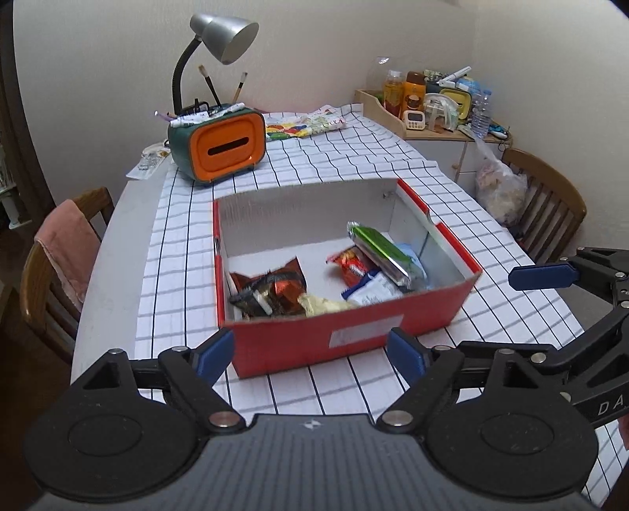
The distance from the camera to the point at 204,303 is 37.7 cm.
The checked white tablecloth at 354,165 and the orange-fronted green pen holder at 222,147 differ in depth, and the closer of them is the orange-fronted green pen holder.
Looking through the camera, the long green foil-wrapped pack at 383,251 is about 35.5 cm away.
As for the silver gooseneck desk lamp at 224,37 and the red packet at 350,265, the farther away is the silver gooseneck desk lamp.
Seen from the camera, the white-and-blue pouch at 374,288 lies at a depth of 35.0 cm.
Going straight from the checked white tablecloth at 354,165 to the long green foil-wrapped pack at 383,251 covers 38.5 cm.
